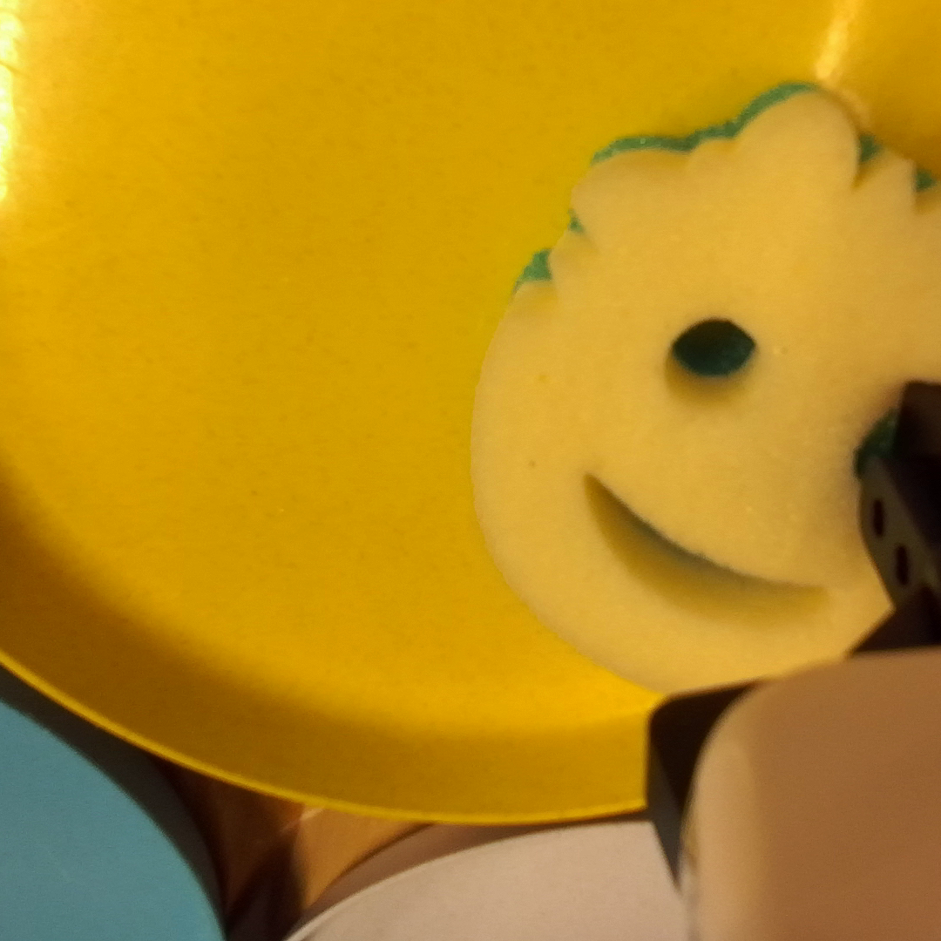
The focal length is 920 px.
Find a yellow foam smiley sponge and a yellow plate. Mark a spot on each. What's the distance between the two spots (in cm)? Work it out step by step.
Yellow foam smiley sponge: at (783, 275), depth ≈ 14.3 cm
Yellow plate: at (156, 223), depth ≈ 17.1 cm
Gap across the image ≈ 11.1 cm
Depth gap = 17.1 - 14.3 = 2.8 cm
Straight-line distance = √(gap across the image² + depth gap²) = √(11.1² + 2.8²) = 11.4 cm
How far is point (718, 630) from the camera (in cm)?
16.6
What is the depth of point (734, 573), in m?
0.167
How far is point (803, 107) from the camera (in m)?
0.135
